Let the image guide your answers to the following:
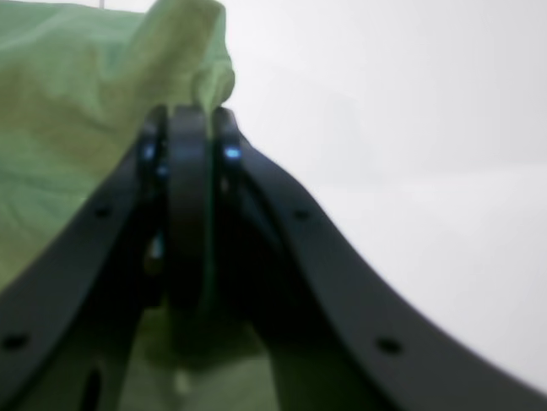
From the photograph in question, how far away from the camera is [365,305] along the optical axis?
6.7 centimetres

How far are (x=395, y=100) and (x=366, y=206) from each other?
4.8cm

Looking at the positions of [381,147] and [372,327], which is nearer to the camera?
[372,327]

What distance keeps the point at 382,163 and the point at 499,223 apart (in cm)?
6.1

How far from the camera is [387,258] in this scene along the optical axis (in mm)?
221

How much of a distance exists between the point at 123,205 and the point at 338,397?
48 millimetres

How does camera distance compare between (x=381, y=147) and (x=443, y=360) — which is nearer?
(x=443, y=360)

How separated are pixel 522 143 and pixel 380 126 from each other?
0.064 meters

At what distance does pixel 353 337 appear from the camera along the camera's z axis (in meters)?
0.061

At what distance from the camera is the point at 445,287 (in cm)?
22.9

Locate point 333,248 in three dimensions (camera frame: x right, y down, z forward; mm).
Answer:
(9, 7, 78)

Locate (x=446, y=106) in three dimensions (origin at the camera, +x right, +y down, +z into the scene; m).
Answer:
(0.074, -0.043, 0.214)

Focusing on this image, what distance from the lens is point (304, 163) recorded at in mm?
208

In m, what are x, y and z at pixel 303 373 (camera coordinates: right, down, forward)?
(0.004, 0.026, 0.076)

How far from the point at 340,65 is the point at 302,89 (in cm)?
1.9

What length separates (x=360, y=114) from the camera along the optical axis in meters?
0.209

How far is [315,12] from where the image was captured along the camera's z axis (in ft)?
0.641

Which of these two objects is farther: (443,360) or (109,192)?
(109,192)

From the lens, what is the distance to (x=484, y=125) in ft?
0.718

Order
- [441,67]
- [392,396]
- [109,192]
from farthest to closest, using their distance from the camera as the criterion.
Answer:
[441,67] > [109,192] > [392,396]

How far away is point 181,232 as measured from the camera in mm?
91

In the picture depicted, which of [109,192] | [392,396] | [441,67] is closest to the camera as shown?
[392,396]

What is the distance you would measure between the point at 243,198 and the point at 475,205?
163 mm
